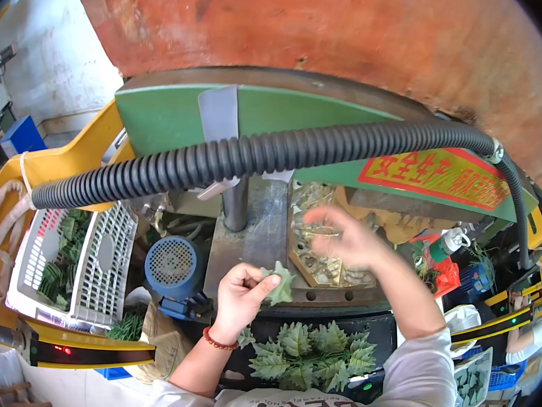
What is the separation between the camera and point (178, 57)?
0.087 m

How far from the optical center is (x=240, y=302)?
274 mm

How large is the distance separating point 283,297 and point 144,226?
2.789 ft

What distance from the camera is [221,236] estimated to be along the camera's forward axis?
0.444 m

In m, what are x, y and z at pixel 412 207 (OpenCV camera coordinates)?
(0.123, 0.003, 0.155)

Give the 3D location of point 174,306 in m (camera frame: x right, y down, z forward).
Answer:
(-0.320, 0.343, 0.600)

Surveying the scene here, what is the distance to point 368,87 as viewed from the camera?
104 mm

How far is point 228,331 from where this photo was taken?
264 mm

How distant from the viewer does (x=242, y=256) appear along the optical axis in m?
0.425

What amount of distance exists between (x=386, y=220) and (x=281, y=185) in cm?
39.1

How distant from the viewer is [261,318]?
426 mm

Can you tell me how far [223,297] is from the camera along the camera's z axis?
28.1 cm

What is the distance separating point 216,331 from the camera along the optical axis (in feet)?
0.870

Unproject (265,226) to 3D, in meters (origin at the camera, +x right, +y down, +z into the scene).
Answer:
(-0.012, 0.050, 0.474)
